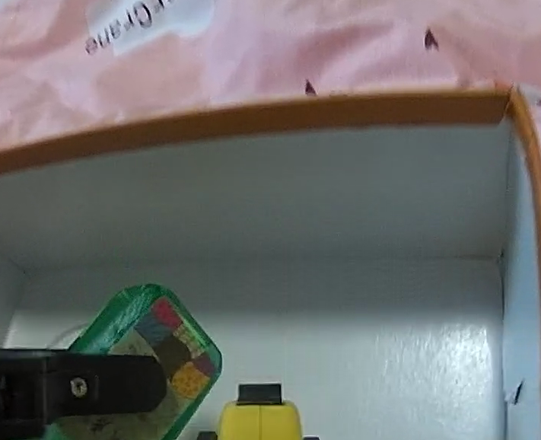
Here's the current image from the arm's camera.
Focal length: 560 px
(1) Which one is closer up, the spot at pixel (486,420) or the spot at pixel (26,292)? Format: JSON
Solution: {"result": "spot at pixel (486,420)"}
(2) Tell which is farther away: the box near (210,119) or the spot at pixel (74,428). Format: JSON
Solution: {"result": "box near (210,119)"}
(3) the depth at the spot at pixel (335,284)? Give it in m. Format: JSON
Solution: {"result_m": 0.284}
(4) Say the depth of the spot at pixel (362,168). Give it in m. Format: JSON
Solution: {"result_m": 0.227}
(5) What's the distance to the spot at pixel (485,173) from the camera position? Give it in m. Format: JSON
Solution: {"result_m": 0.216}
